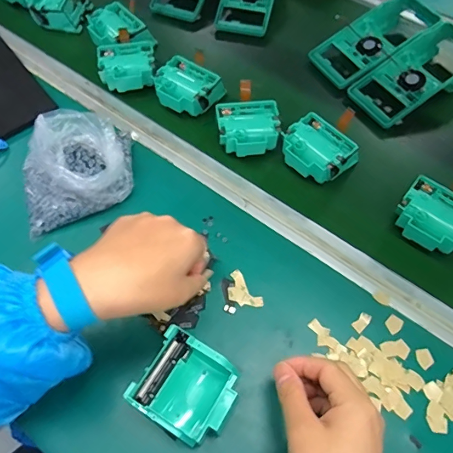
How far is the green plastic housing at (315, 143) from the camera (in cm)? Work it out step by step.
Edges: (287, 128), (345, 171)
True size ~ 8.6 cm
Size in the image = sqrt((345 - 287)**2 + (171 - 128)**2) = 72 px
Focal length ~ 430 px
Distance = focal length * true size / size in the image = 430 * 8.6 / 72 = 51.4 cm
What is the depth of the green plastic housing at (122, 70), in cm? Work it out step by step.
Edges: (97, 66), (154, 66)
True size ~ 7.8 cm
Size in the image = 154 - 97 = 57 px
Distance = focal length * true size / size in the image = 430 * 7.8 / 57 = 58.8 cm
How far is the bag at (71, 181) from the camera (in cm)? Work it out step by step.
Edges: (58, 108), (58, 228)
True size ~ 13.8 cm
Size in the image = 228 - 108 = 120 px
Distance = focal length * true size / size in the image = 430 * 13.8 / 120 = 49.5 cm
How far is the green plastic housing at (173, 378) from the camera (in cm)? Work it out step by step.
Edges: (147, 367), (224, 420)
True size ~ 8.2 cm
Size in the image = sqrt((224 - 147)**2 + (420 - 367)**2) = 93 px
Distance = focal length * true size / size in the image = 430 * 8.2 / 93 = 37.9 cm
